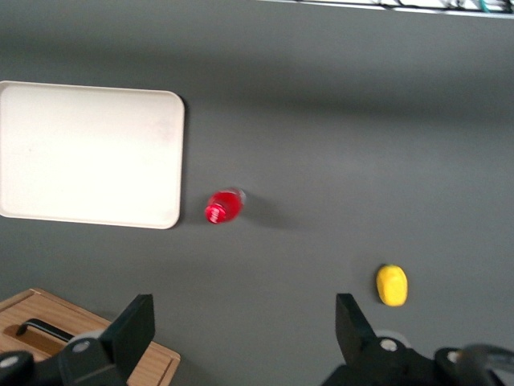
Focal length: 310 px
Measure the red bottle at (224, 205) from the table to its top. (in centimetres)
about 18.0 centimeters
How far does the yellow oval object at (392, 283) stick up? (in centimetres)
about 4.3 centimeters
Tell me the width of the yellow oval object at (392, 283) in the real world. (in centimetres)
about 5.5 centimeters
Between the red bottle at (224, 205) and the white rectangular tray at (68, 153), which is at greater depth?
the white rectangular tray
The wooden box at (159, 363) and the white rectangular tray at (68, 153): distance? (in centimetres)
about 44.7 centimeters
